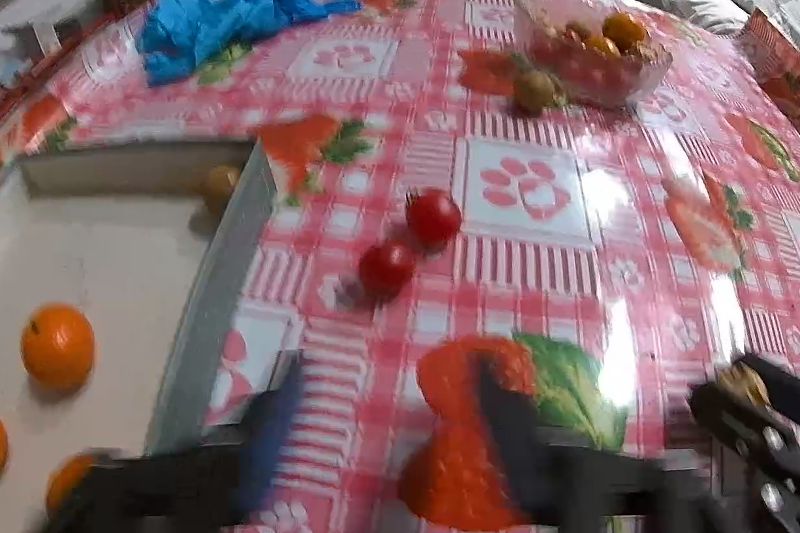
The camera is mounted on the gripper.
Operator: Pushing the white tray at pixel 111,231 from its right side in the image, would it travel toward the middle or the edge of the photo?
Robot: the edge
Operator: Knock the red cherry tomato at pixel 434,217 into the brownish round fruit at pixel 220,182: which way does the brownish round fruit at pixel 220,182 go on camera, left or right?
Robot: left
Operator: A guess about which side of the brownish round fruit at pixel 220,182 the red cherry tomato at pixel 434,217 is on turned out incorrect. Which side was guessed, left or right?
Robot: left
